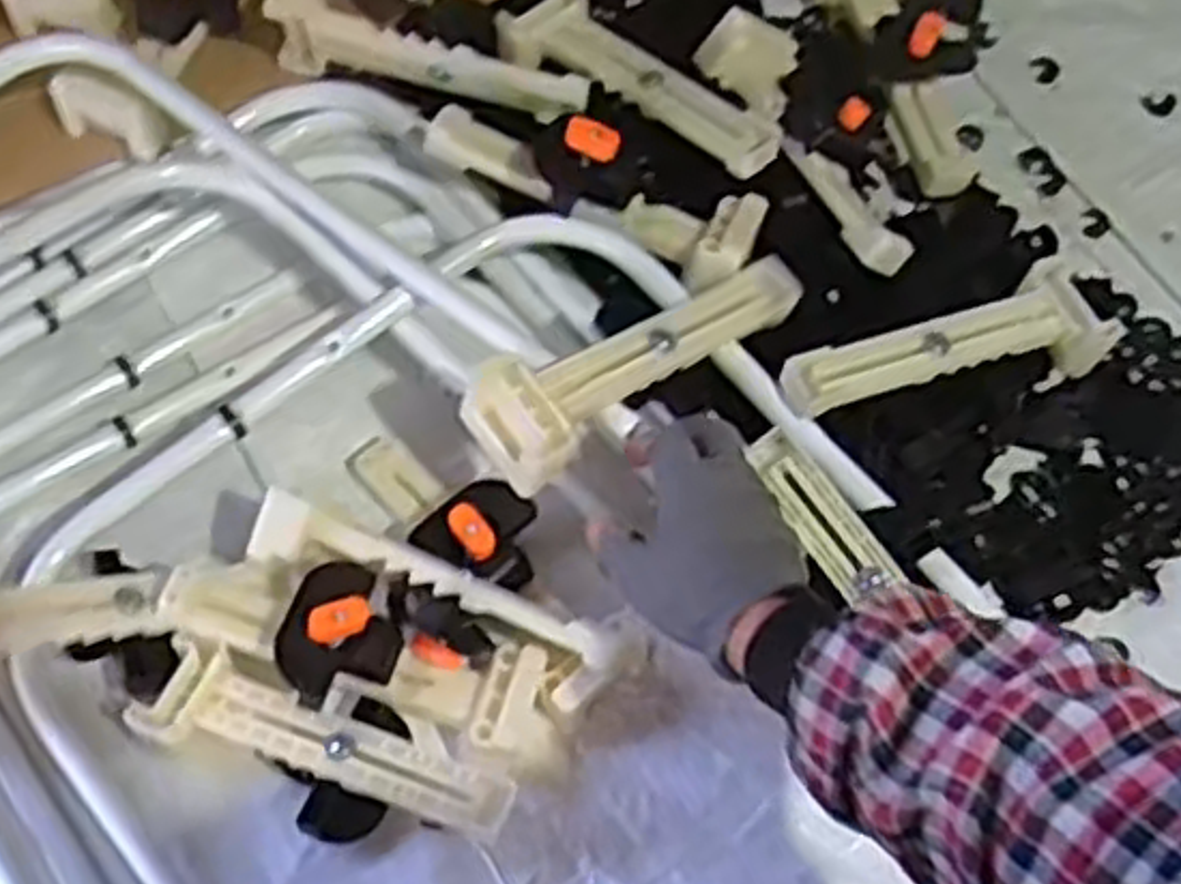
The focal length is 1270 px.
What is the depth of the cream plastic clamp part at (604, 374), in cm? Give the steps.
Opposite edges: (489, 460), (774, 257)
True span ≈ 18.5 cm
Span in the image = √((774 - 489)² + (460 - 257)²) = 350 px
Depth = focal length · true span / span in the image = 1270 · 18.5 / 350 = 67.1 cm
